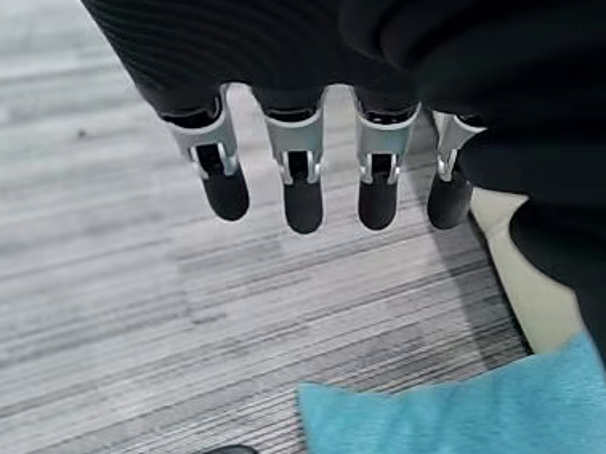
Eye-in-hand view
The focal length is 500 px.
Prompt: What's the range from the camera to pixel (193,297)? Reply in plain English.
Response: The distance from the camera to pixel (193,297) is 59.9 cm.

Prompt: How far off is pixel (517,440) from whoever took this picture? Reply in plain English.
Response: Along the camera's viewing axis, pixel (517,440) is 41.8 cm out.

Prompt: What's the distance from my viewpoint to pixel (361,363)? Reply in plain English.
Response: The camera sees pixel (361,363) at a depth of 56.8 cm.

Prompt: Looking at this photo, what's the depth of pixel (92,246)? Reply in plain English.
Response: From where the picture was taken, pixel (92,246) is about 62.3 cm away.

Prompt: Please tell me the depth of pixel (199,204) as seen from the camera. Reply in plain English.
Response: In camera coordinates, pixel (199,204) has a depth of 65.2 cm.

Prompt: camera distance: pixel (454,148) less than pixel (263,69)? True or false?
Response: false

